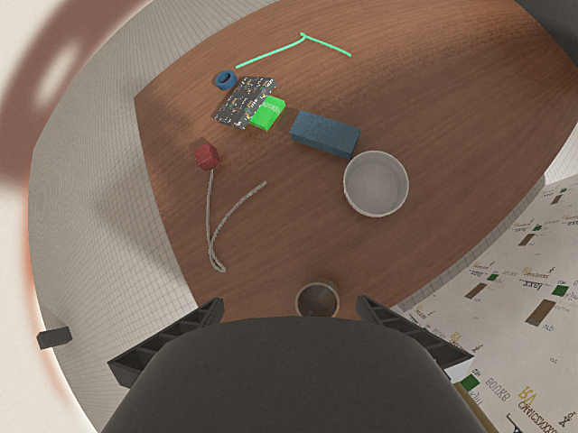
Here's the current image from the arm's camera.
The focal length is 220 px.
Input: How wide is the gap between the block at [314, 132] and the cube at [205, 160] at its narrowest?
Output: 6 inches.
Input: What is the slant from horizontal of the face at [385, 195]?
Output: 0 degrees.
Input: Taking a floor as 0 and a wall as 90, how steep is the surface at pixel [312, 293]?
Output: 0 degrees.
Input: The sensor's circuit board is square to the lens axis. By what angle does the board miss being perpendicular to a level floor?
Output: 76 degrees.
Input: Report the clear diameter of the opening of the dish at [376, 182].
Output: 4 inches.
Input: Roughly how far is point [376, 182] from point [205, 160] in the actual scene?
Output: 12 inches.
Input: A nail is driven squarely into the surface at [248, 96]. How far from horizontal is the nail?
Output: 72 degrees.
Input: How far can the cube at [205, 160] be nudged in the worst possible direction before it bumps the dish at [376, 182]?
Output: 9 inches.
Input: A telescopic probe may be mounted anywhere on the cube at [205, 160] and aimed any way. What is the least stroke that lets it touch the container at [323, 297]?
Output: 11 inches.
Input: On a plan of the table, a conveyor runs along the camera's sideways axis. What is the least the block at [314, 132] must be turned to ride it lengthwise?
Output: 25 degrees.
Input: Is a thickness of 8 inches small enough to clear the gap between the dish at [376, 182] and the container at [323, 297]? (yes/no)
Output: No.
